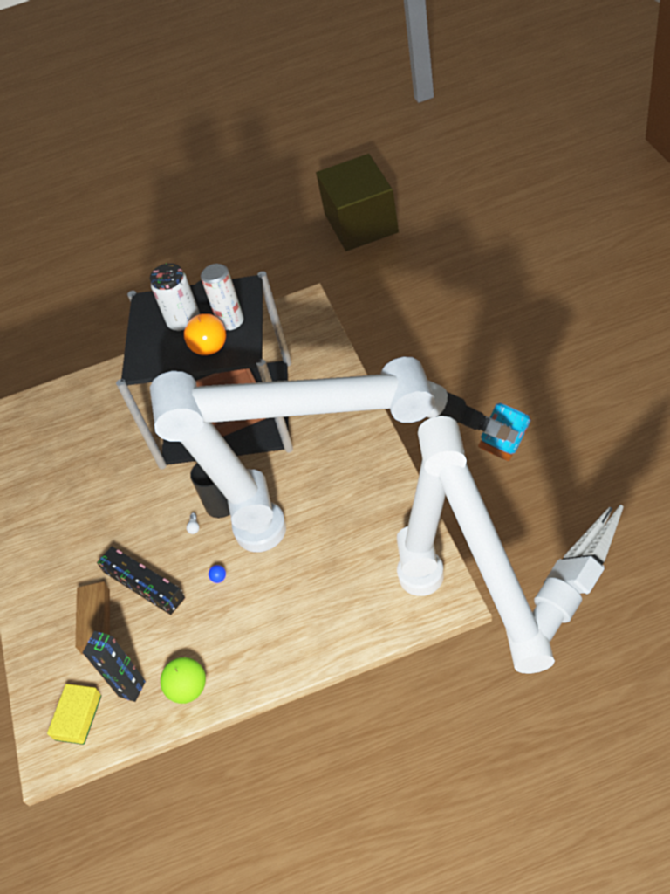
the jar at (515,424) distance from lens = 186 centimeters.
measured depth of the box at (141,581) = 189 centimeters.
estimated depth of pixel (89,718) = 176 centimeters.
pixel (596,563) camera depth = 163 centimeters.
lens-to-pixel (196,373) distance = 189 centimeters.
nearer item, pixel (634,146) vs pixel (169,674) = Pixel (169,674).
pixel (407,567) camera distance = 175 centimeters.
